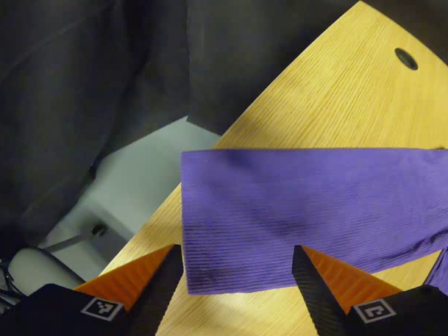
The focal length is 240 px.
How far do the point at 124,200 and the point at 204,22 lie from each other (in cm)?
67.5

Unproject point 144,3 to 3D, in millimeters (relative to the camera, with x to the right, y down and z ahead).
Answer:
(-208, -457, 422)

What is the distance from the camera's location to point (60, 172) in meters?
0.548

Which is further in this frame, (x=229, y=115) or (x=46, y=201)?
(x=229, y=115)

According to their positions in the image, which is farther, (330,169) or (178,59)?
(178,59)

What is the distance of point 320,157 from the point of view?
21.8 centimetres

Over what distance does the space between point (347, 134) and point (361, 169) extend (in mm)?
47

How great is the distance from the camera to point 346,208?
0.204 m

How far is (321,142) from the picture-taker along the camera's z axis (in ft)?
0.740

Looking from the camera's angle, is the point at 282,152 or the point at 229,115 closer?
the point at 282,152

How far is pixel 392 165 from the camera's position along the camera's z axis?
0.221m

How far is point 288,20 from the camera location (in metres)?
0.484

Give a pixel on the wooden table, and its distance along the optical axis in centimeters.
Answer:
(356, 93), 24.9 centimeters

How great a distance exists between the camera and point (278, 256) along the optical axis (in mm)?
187

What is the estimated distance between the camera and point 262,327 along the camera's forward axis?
169 mm

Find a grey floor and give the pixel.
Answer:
(129,182)

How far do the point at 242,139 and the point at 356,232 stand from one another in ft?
0.504

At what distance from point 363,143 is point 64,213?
0.904 m

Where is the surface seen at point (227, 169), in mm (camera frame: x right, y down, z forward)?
(3, 2, 209)
